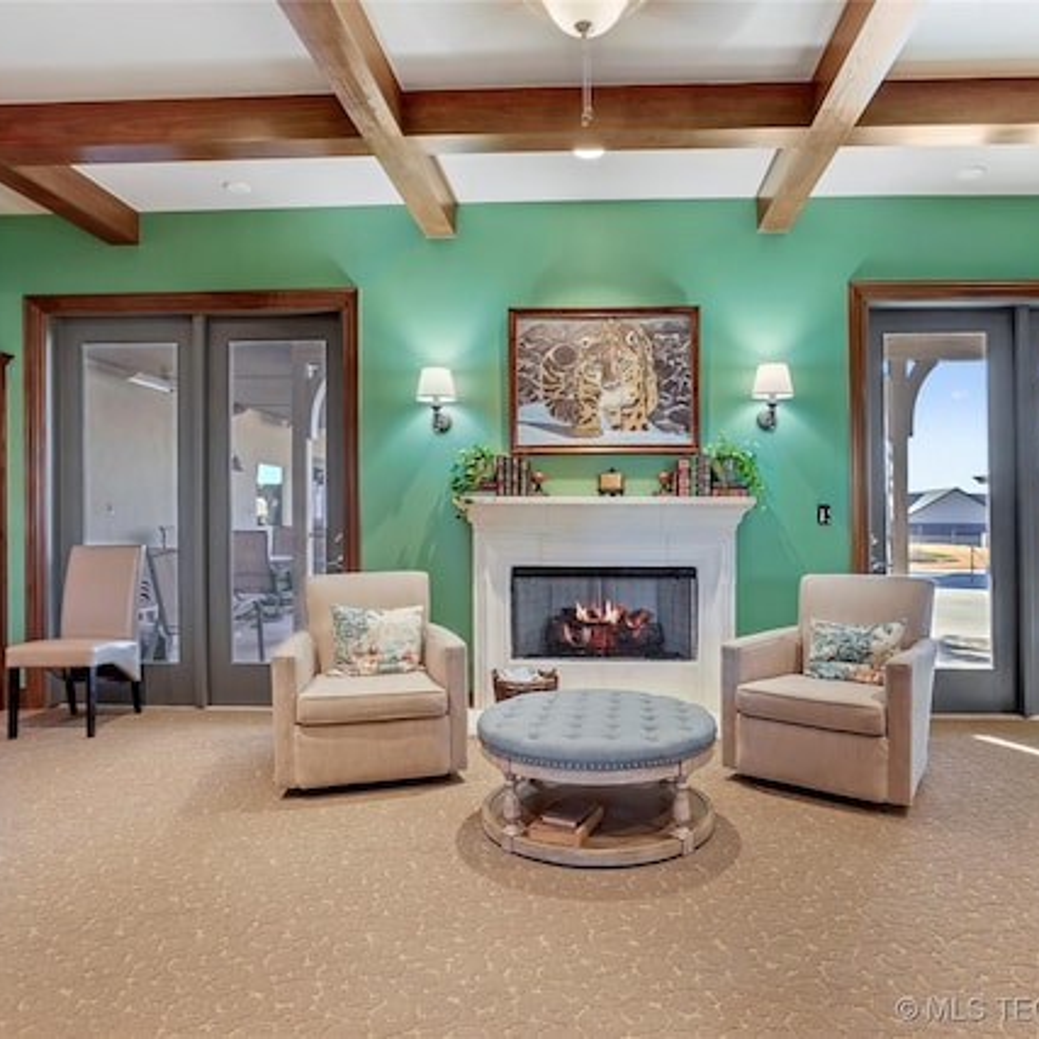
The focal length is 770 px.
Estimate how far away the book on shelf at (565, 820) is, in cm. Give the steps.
Edges: (534, 817), (598, 826)
True size ~ 22.9 cm
Size in the image = sqrt((598 - 534)**2 + (826 - 817)**2) = 65 px
Distance from the camera = focal length * true size / size in the image = 770 * 22.9 / 65 = 271.3 cm
